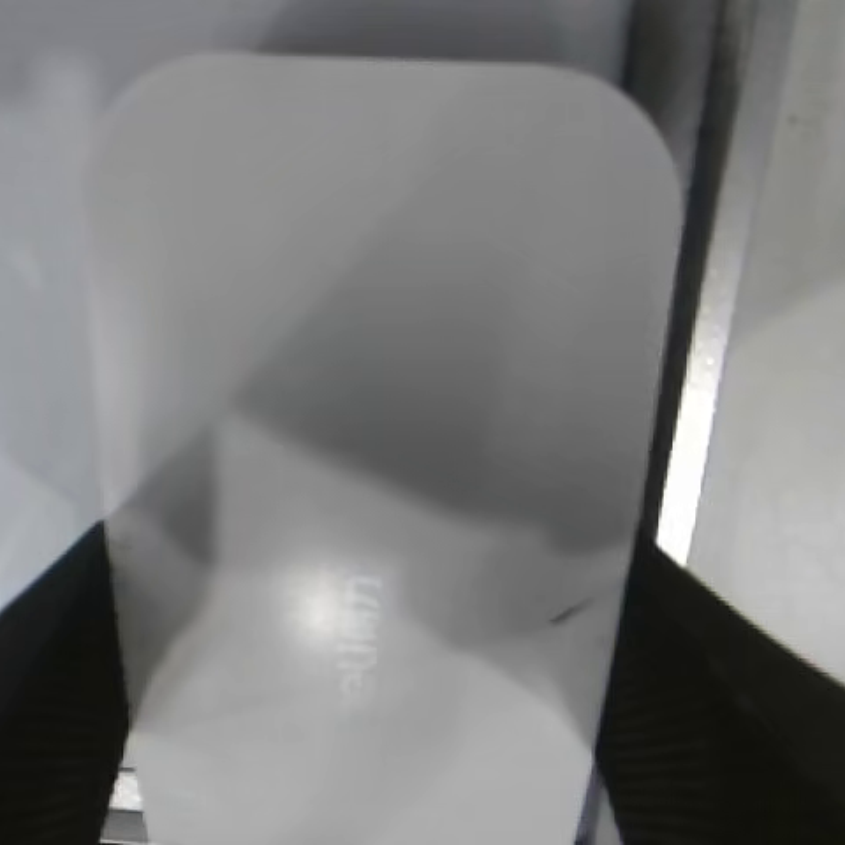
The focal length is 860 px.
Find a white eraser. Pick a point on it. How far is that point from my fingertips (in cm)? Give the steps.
Where the fingertips would meet: pixel (358, 571), depth ≈ 12.1 cm
White eraser: pixel (381, 315), depth ≈ 9.4 cm
Forward = object depth − fingertip depth = 9.4 − 12.1 = -2.7 cm
Right of the fingertips ≈ 0.3 cm
Down from the fingertips ≈ -3.4 cm
Total distance = √(forward² + right² + down²) = √((-2.7)² + 0.3² + (-3.4)²) = 4.4 cm
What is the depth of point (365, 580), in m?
0.10
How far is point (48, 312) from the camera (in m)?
0.13
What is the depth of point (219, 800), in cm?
12.1
